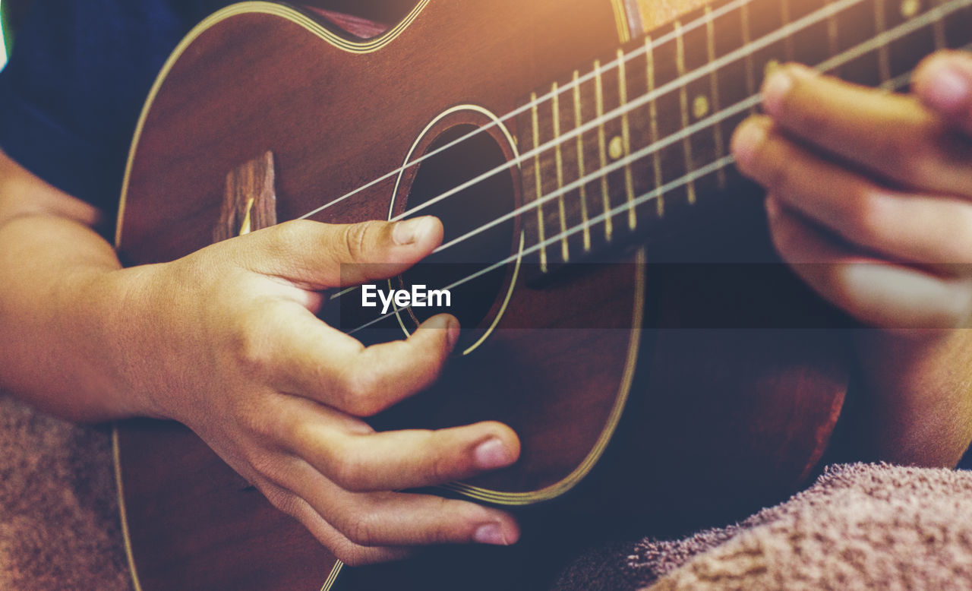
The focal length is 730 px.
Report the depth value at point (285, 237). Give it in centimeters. 20.6 cm
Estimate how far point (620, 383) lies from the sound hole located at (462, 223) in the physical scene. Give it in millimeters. 63 mm
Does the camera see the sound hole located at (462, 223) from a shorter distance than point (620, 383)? no
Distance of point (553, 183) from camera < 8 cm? no
